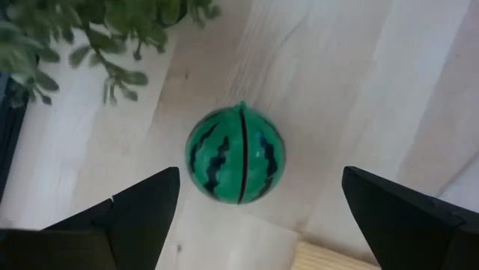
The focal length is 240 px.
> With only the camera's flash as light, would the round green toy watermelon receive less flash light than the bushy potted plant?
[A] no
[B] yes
[B]
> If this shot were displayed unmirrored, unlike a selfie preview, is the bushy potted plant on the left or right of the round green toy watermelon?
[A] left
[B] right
[A]
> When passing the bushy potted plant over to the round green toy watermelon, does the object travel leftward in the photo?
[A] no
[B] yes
[A]
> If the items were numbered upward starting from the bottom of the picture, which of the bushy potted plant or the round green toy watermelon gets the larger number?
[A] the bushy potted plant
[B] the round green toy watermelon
[A]
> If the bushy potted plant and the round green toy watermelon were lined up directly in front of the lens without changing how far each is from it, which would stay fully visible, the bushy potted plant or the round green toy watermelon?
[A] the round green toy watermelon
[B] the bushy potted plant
[B]
